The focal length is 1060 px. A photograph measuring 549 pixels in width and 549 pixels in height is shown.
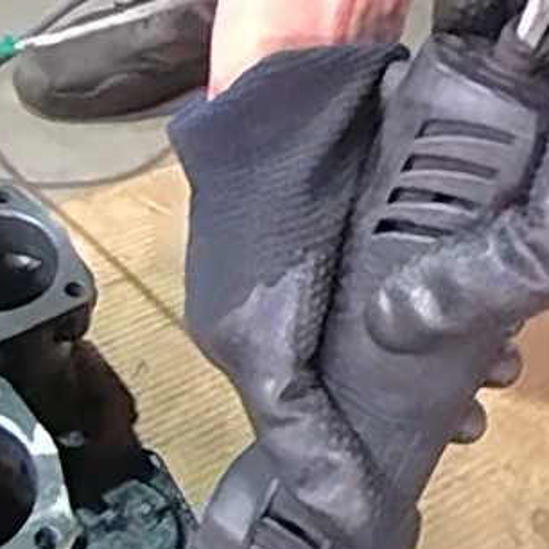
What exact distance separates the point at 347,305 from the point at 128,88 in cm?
56.0

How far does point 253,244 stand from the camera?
301mm

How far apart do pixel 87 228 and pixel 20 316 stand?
217mm

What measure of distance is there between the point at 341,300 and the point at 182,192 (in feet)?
1.596

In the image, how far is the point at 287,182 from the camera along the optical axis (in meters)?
0.298

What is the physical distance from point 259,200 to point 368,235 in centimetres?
3.2

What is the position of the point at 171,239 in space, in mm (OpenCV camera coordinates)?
(-75, -25, 757)

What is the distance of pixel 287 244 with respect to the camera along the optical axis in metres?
0.300

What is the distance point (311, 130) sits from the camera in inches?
11.79

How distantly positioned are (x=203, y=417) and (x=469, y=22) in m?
0.420

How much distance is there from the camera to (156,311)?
2.353 ft

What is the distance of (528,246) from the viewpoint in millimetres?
262

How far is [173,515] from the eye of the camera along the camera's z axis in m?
0.596

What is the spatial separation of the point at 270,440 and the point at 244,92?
0.330ft

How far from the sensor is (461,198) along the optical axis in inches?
11.11

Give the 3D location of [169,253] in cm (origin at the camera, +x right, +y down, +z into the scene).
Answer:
(-7.5, -1.5, 75.0)

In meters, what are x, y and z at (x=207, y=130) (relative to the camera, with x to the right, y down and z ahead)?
(-0.019, -0.041, 0.297)

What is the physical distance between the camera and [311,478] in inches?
12.45
